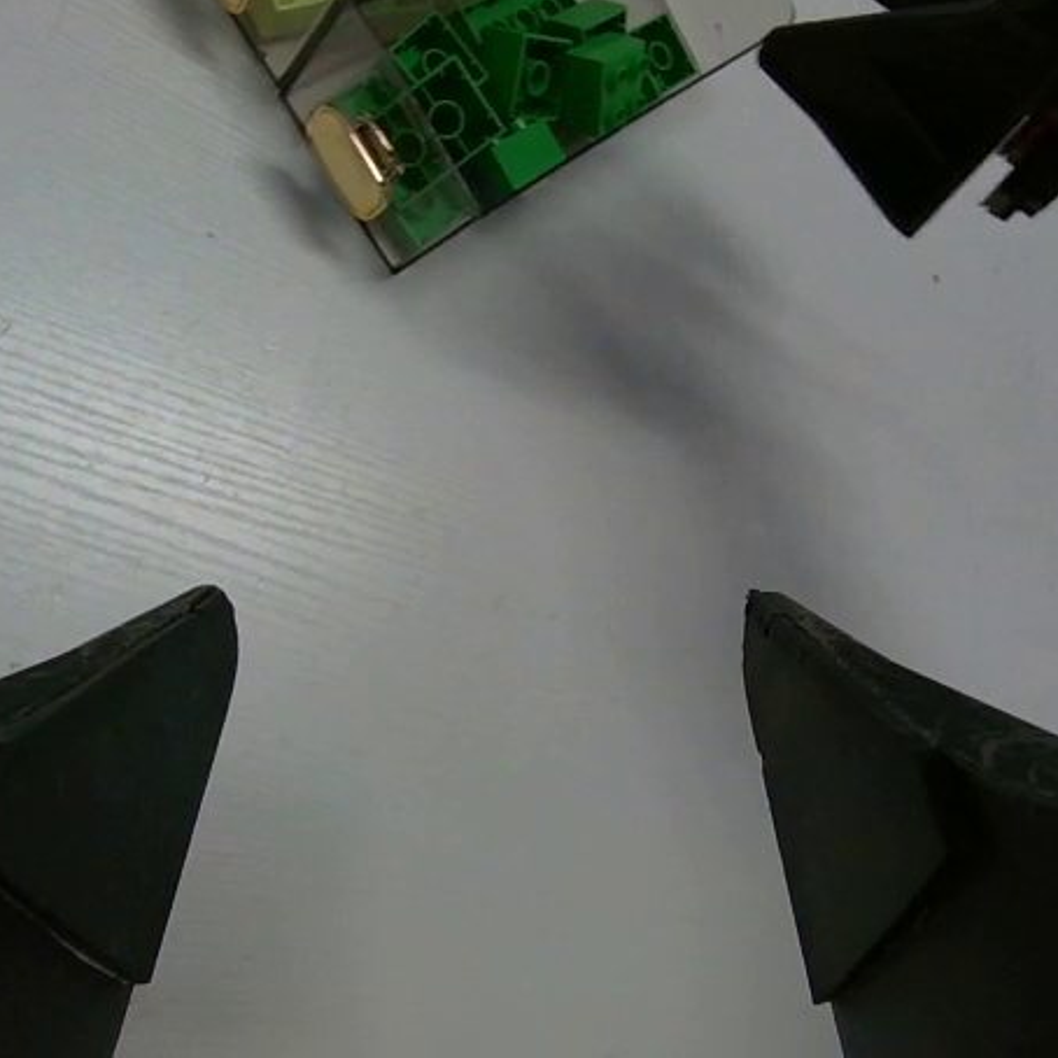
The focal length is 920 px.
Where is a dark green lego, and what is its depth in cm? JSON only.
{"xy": [600, 78], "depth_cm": 36.5}
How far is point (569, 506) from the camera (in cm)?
39.1
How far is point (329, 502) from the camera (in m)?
0.333
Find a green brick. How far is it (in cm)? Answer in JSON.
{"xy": [590, 19], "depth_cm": 37.9}
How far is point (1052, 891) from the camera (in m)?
0.063
